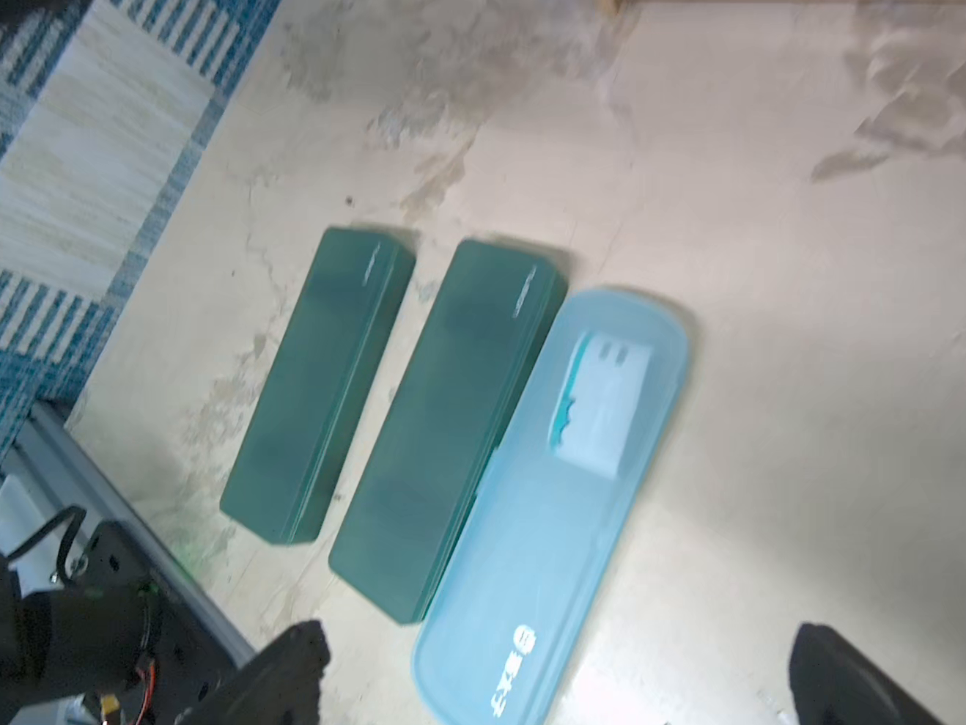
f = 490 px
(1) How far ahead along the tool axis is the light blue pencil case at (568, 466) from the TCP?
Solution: Approximately 13.9 cm.
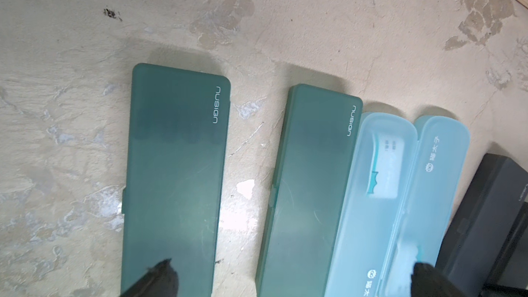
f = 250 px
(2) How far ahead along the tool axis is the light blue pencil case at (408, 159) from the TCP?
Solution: Approximately 16.5 cm.
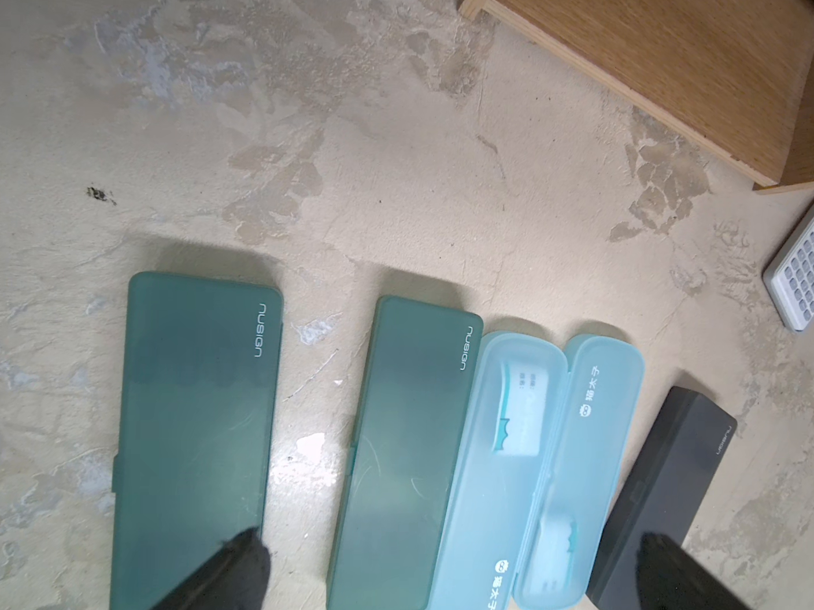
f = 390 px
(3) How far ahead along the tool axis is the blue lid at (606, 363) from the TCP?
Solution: Approximately 19.9 cm.
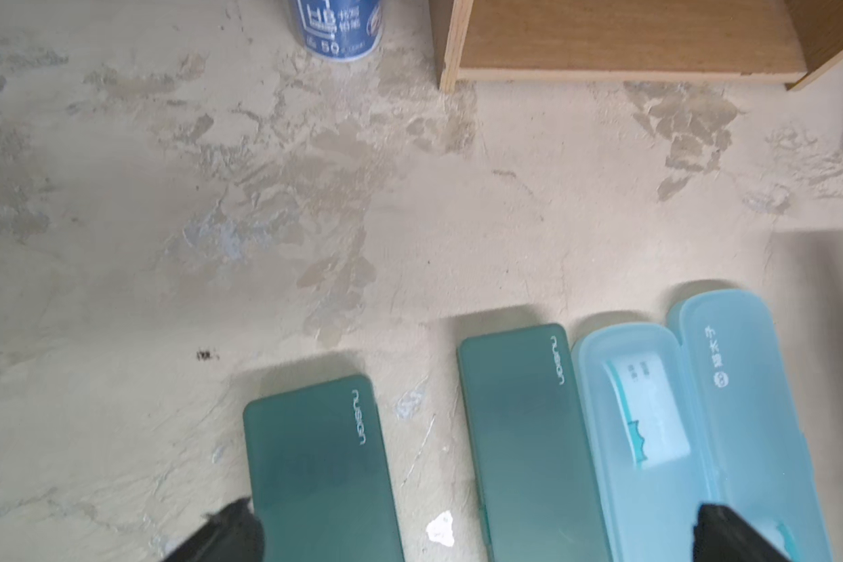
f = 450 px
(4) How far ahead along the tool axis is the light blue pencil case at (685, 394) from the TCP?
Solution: Approximately 16.9 cm.
